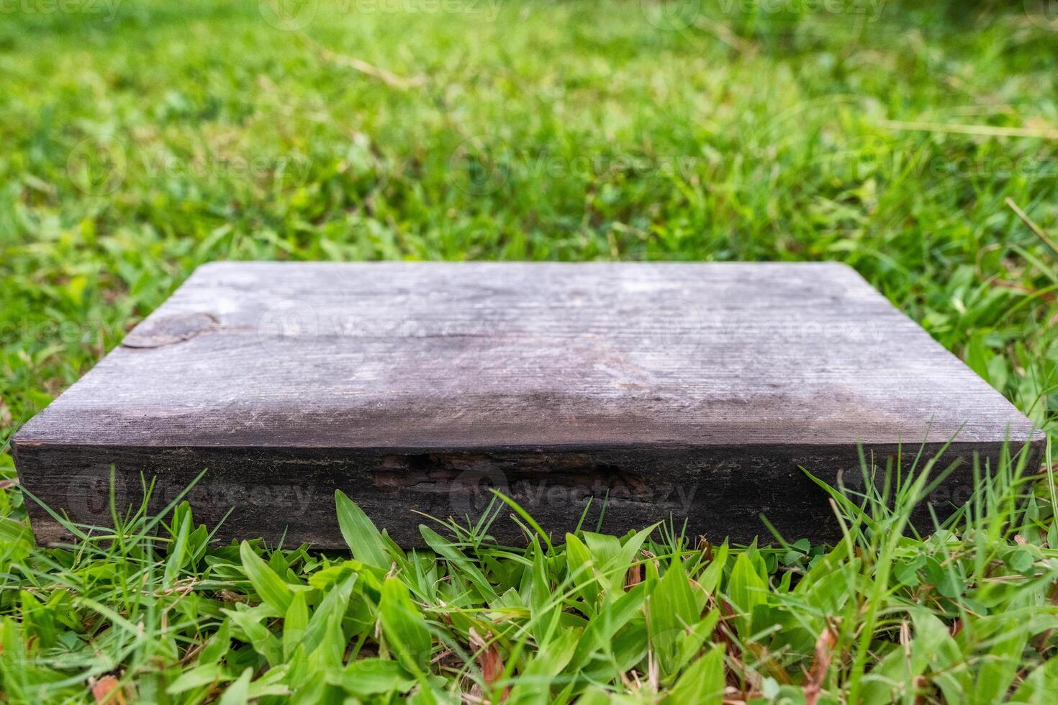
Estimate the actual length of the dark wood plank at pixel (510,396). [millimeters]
370 millimeters
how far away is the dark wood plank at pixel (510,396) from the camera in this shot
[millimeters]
351 millimeters
